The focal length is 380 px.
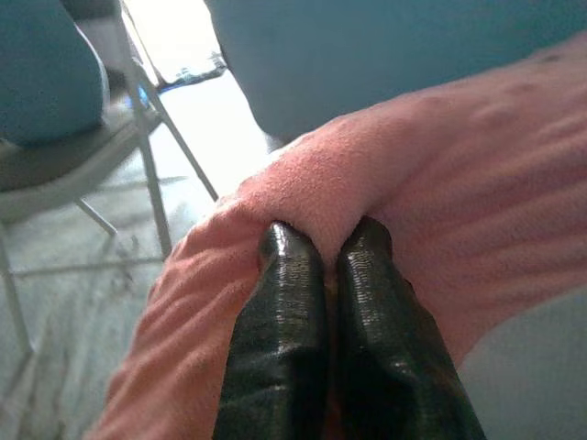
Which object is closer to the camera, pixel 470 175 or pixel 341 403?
pixel 341 403

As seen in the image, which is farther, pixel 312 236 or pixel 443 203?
pixel 443 203

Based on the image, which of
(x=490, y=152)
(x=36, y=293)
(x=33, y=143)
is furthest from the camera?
(x=36, y=293)

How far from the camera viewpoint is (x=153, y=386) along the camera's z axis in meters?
0.10

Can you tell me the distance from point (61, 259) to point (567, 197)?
123.7cm

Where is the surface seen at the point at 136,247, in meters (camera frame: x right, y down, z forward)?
(-0.458, 0.077, 1.055)

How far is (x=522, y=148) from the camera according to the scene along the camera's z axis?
0.11 meters

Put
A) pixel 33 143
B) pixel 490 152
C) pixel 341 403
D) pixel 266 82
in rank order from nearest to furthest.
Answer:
pixel 341 403 → pixel 490 152 → pixel 266 82 → pixel 33 143

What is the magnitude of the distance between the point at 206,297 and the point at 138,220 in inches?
45.33

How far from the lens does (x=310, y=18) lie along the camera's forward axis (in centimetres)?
33.7

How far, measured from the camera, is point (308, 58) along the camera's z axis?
353 mm

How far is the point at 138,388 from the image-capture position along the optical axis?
9.8 cm

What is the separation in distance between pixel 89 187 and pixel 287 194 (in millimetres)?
614

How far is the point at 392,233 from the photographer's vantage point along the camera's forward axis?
0.335ft

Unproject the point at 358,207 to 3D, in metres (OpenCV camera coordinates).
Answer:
(0.014, -0.003, 0.088)

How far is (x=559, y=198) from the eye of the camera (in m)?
0.10

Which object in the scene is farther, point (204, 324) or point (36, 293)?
point (36, 293)

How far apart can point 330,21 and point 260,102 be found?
97mm

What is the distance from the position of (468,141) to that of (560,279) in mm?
46

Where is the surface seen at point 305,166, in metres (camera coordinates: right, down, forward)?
(0.002, -0.013, 0.093)

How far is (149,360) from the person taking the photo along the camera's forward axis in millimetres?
102

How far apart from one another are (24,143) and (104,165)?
287 mm

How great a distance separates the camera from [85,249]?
1.08 m
